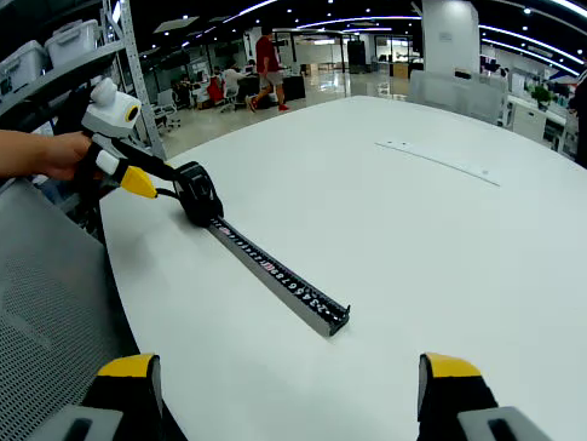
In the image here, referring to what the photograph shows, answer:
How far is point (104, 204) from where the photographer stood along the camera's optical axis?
0.505m

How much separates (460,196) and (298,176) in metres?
0.282

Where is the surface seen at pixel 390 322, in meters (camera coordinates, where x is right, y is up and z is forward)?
(0.087, -0.091, 0.205)

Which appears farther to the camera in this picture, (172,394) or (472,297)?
(472,297)

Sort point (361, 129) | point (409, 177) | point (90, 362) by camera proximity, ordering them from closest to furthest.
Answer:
point (90, 362)
point (409, 177)
point (361, 129)

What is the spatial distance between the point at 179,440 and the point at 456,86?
133.6cm

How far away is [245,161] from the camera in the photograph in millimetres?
539

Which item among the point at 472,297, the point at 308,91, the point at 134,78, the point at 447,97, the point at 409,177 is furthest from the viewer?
the point at 308,91

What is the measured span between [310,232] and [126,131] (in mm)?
304

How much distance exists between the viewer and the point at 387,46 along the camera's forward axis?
5.013m

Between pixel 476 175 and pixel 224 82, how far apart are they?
493.9 cm

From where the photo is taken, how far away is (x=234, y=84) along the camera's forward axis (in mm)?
4158

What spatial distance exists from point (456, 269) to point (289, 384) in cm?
21.1

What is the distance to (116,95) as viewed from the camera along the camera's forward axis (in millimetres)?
258

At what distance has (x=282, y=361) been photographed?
0.619ft

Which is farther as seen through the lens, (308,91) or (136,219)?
(308,91)

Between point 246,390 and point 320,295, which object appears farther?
point 320,295

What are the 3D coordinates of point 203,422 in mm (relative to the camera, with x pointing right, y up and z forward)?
(-71, -157, 145)

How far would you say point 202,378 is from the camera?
7.02 inches

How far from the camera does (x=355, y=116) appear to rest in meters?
0.763

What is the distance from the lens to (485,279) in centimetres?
22.1

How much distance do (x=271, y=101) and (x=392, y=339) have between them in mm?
4478

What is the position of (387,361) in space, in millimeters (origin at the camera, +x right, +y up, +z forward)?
(78, -114, 176)
